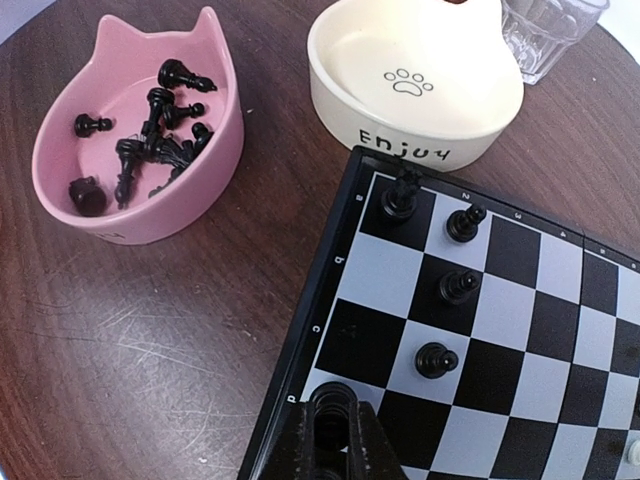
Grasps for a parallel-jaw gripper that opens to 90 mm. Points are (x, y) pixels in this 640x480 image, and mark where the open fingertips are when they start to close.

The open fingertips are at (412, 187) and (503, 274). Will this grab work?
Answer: No

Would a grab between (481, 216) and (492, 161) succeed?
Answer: No

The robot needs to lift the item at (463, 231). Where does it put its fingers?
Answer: [[438, 250], [483, 202]]

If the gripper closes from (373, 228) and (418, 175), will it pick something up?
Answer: Yes

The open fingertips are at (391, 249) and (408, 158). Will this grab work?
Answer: Yes

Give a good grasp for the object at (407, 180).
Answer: [[341, 189], [454, 212]]

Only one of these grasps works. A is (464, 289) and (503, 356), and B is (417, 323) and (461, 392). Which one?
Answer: B

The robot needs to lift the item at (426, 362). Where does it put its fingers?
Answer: [[396, 366], [470, 350]]

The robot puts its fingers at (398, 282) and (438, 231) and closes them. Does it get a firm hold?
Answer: No

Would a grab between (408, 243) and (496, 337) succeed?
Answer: Yes

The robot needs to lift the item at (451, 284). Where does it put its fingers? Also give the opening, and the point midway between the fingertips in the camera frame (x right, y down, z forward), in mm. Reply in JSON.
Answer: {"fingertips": [[427, 312], [479, 268]], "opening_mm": 32, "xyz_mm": [57, 23, 140]}

